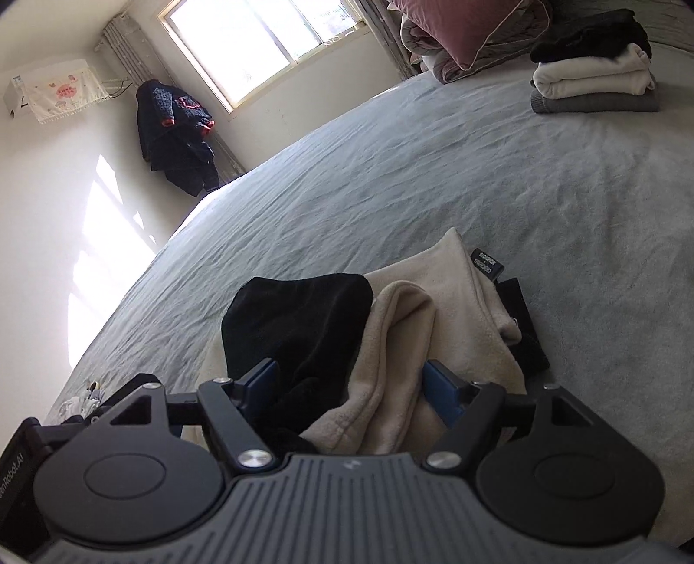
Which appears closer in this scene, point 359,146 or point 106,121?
point 359,146

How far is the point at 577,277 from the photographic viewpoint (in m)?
0.163

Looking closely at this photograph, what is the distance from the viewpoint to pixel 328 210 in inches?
19.33

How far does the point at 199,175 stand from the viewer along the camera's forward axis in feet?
7.522

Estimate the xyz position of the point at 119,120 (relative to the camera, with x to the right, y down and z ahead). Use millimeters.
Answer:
(-1979, -1442, 1966)

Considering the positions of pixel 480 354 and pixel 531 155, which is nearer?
pixel 480 354

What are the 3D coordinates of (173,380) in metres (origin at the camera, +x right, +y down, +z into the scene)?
(-0.230, 0.120, 0.363)

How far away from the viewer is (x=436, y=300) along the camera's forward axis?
0.546 feet

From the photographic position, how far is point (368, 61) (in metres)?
2.074

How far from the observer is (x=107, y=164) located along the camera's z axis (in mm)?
1829

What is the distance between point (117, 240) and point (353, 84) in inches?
83.86

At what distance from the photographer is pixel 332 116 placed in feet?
7.830

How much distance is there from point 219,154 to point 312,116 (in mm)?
891

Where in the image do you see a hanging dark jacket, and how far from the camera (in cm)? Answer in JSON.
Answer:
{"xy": [174, 134], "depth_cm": 209.2}

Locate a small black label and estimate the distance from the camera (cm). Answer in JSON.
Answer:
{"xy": [485, 263], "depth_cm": 19.6}

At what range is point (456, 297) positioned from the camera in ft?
0.515

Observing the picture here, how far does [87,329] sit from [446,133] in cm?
202.8

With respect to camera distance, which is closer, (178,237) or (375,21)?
(178,237)

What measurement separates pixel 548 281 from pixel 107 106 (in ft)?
10.311
